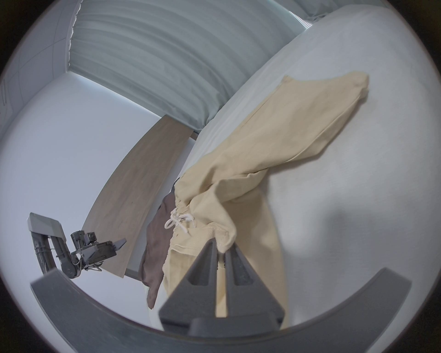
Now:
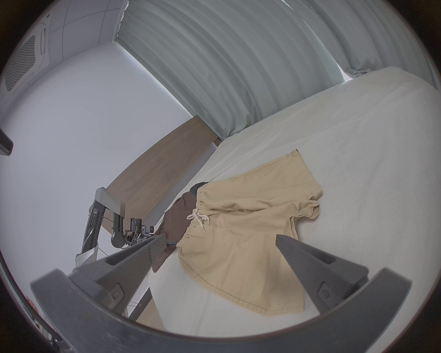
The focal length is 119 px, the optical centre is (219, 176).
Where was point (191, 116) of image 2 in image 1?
[160, 117]
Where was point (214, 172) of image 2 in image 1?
[195, 161]
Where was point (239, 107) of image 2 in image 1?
[206, 90]
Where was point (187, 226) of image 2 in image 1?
[170, 238]
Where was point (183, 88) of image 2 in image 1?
[143, 90]
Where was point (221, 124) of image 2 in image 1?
[193, 116]
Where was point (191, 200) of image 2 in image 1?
[172, 202]
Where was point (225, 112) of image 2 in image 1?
[193, 101]
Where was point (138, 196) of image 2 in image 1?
[121, 218]
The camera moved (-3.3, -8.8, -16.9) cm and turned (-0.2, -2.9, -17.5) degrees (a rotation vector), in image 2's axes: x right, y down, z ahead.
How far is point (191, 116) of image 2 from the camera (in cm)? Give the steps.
Same point in image 1: (160, 117)
Lens distortion: too large to triangulate
Depth by eye: about 141.9 cm
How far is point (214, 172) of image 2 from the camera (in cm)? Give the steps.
Same point in image 1: (195, 161)
Lens distortion: small
Without the rotation = (195, 161) rotated by (0.2, 2.9, 17.5) degrees = (207, 155)
Shift in y = 155 - 172 = -17 px
Pixels from centre = 155 - 176 = -21 px
Depth = (focal length * move down - pixels from centre * move ahead) / shift = (119 * (-8.8) - (-21) * (-16.9)) / (-17) = (-1047.2 - 354.9) / (-17) = -1402.1 / (-17) = 82.5 cm
